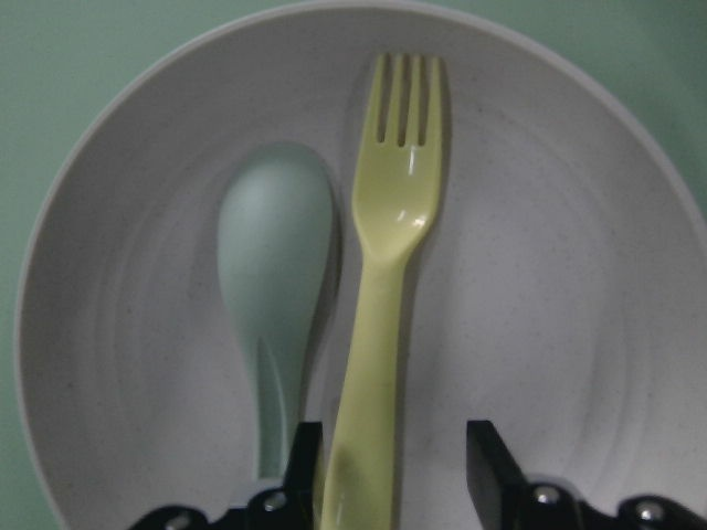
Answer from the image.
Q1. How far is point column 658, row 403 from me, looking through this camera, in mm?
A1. 135 mm

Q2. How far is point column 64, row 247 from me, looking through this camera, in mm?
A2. 156 mm

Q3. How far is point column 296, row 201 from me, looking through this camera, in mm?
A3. 153 mm

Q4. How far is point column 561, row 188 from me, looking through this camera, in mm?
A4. 142 mm

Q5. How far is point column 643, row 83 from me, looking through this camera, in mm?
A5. 146 mm

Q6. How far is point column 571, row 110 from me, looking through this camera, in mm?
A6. 129 mm

